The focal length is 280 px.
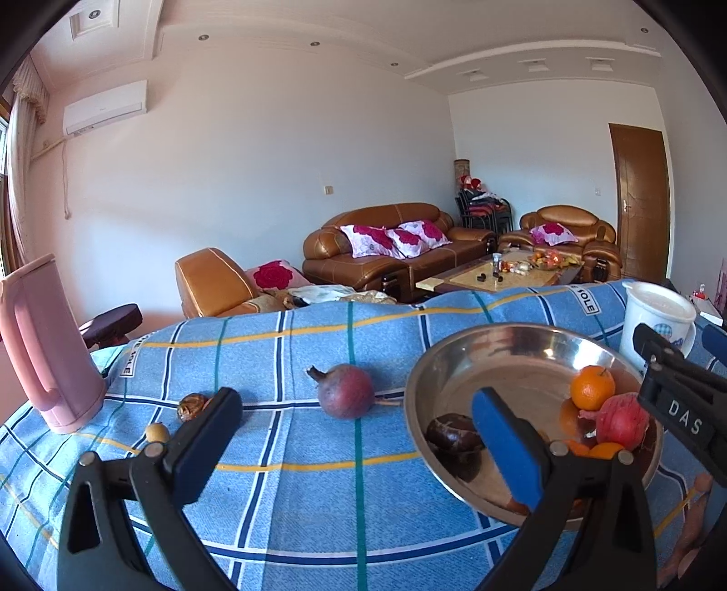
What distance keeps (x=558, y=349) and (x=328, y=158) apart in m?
2.906

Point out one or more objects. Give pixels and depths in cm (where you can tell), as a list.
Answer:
- brown shell (193, 407)
- small tan ball (157, 431): 20.2 cm
- purple fruit (346, 397): 21.9 cm
- checked cloth (291, 496): 16.2 cm
- dark wrinkled fruit (453, 433): 16.0 cm

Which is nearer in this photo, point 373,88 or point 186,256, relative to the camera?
point 186,256

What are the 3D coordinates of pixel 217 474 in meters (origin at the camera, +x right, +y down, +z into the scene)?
(-0.114, 0.136, 0.182)

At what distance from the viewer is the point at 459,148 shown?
12.360 ft

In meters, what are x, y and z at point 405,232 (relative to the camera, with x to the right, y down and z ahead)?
(0.497, -0.770, 2.635)

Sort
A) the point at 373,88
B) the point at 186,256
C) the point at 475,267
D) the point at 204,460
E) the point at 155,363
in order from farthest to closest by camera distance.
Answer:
the point at 373,88, the point at 475,267, the point at 186,256, the point at 155,363, the point at 204,460

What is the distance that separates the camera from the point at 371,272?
2021 millimetres

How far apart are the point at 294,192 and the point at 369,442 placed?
2637 mm

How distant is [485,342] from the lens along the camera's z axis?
10.35 inches

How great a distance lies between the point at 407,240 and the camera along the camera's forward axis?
252.7cm

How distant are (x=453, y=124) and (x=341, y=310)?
483.0 cm

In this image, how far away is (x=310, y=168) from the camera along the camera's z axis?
249.9 cm

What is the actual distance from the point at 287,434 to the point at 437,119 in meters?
4.636

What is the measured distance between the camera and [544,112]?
97.47 inches

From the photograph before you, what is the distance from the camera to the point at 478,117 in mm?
3287

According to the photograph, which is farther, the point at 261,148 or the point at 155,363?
the point at 261,148

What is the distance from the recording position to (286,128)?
2236 mm
